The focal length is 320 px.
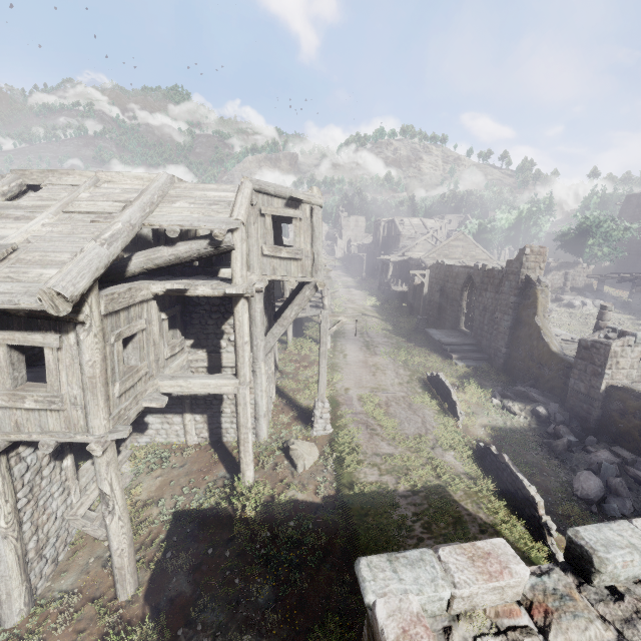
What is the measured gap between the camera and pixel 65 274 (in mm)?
5641

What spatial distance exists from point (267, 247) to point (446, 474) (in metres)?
9.48

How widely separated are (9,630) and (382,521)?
890cm

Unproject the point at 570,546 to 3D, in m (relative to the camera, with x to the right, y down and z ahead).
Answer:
(2.38, 2.15, 3.05)

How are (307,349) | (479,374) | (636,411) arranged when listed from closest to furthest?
(636,411) → (479,374) → (307,349)

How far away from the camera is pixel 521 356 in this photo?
661 inches

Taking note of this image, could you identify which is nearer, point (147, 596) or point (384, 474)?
point (147, 596)

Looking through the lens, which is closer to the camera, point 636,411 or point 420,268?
point 636,411

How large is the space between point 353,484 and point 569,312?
89.8 ft

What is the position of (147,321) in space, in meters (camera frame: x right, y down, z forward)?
(-4.56, 0.01, 8.46)

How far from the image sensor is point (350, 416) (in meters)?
13.3

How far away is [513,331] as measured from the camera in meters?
17.4

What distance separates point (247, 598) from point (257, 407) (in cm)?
543

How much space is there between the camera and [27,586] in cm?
731

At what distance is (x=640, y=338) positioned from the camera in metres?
11.6

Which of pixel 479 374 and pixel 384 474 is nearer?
pixel 384 474

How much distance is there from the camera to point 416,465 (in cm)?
1083

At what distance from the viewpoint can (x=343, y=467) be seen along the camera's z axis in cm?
1066

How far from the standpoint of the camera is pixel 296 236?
10672 millimetres

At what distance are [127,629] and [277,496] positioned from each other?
14.0 feet

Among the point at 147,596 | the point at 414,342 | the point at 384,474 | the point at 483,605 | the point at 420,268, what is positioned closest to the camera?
the point at 483,605

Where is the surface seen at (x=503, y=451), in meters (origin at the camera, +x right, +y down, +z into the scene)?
(6.49, 4.64, 11.38)

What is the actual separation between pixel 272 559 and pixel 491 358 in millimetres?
15935
